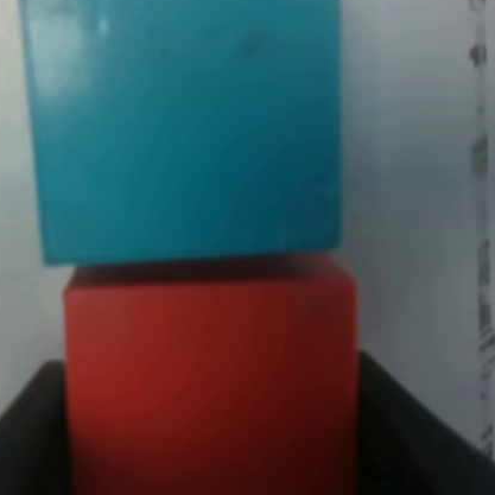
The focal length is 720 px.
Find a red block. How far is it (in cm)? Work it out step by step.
Location: (208, 376)
Endpoints: (65, 378), (357, 374)
Apparent size = √((357 - 65)² + (378 - 374)²) = 292 px
True size ≈ 4.1 cm
Distance from the camera = focal length · true size / apparent size = 720 · 4.1 / 292 = 10.1 cm
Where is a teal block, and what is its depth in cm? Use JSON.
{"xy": [184, 97], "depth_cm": 8.8}
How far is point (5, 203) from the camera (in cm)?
12.9
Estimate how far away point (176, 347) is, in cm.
9.9
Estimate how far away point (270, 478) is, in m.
0.10
